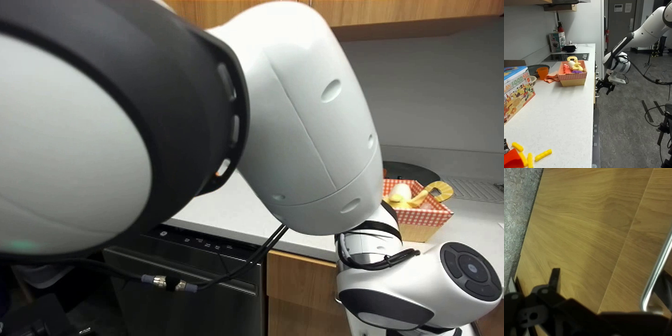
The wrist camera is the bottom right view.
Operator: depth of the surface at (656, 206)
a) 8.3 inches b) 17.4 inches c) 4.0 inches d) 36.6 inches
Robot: a
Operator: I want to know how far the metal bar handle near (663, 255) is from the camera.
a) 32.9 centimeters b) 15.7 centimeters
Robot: b
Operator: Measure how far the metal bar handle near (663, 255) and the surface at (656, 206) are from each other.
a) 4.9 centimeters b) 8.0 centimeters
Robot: b
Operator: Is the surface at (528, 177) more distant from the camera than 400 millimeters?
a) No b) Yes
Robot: b
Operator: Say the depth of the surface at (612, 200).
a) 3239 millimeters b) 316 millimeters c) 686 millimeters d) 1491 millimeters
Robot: b
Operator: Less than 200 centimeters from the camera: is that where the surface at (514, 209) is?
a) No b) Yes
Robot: b
